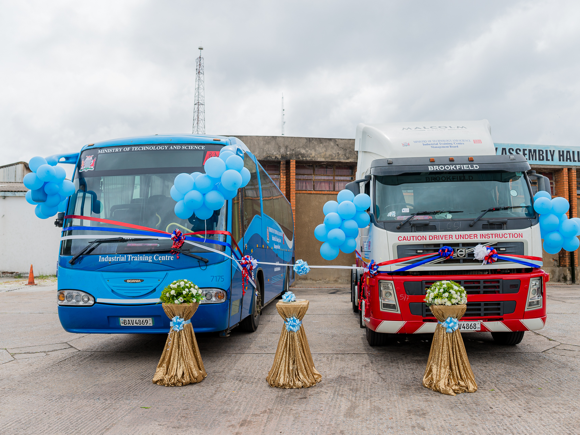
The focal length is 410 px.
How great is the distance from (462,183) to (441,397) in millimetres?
2763

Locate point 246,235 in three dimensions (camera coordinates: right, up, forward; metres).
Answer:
(-0.65, -0.28, 6.20)

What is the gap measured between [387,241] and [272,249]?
3934mm

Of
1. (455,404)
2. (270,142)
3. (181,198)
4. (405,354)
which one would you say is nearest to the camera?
(455,404)

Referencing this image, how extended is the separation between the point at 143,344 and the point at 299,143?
1011 centimetres

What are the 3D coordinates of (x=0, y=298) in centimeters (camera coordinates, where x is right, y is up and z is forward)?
(-846, -238, 1236)

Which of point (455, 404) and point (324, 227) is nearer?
point (455, 404)

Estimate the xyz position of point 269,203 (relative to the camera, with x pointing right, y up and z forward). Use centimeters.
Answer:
(-42, 29, 860)

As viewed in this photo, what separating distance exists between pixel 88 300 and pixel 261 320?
4202mm

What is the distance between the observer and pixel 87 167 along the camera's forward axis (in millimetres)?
5736

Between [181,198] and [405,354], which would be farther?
[405,354]

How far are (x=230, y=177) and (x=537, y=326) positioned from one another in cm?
426

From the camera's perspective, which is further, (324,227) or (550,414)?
(324,227)

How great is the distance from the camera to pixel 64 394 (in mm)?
4378

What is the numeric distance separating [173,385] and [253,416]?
51.0 inches

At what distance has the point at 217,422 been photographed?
11.8 feet

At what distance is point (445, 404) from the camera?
3.90 meters

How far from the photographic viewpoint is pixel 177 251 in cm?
521

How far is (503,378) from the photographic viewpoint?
465cm

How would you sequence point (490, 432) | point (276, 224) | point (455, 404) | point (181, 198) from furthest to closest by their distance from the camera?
point (276, 224)
point (181, 198)
point (455, 404)
point (490, 432)

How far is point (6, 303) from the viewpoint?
1144 centimetres

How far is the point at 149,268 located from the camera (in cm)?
521

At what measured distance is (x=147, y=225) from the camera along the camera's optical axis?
210 inches
